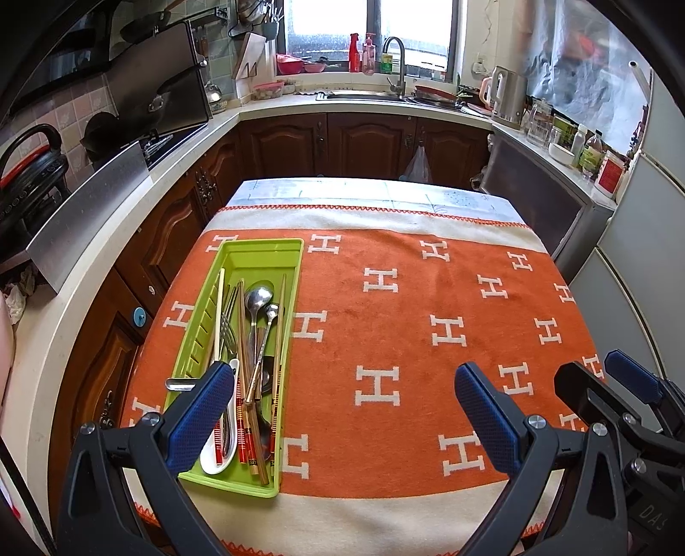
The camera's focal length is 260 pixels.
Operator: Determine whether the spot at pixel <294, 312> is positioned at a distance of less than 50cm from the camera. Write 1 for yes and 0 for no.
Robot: 1
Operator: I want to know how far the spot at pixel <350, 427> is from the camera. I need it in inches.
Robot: The camera is 9.2in from the spot at pixel <350, 427>.
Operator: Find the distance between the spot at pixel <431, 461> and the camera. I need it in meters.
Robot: Its depth is about 0.207m.
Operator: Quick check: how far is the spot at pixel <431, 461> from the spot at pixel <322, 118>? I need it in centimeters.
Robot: They're about 108.8cm apart.
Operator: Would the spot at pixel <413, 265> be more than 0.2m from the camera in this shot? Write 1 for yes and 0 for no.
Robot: 1
